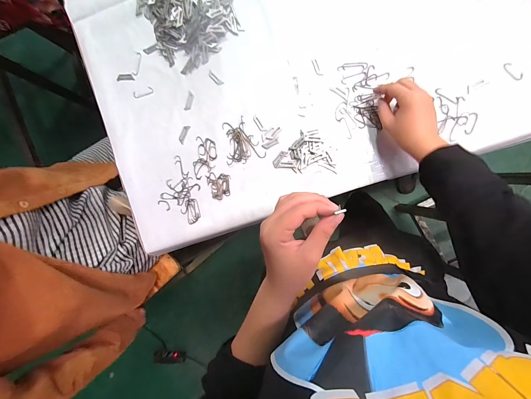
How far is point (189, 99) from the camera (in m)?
0.470
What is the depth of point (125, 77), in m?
0.486
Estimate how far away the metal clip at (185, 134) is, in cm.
47.6
